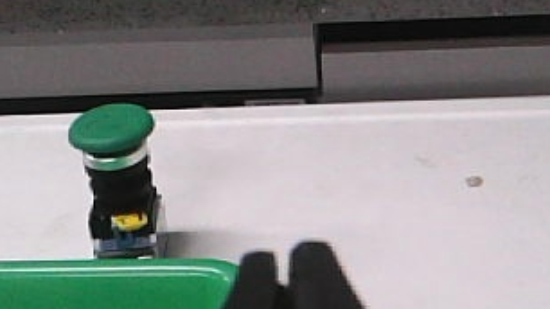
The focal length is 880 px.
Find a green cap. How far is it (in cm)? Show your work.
Location: (110, 130)
Endpoints: (70, 130), (151, 130)
Apparent size = 151 − 70 = 81 px
True size ≈ 3.6 cm
Depth = focal length × true size / apparent size = 880 × 3.6 / 81 = 39.1 cm
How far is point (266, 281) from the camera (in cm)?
10.1
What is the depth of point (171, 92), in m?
0.575
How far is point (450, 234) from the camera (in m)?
0.429
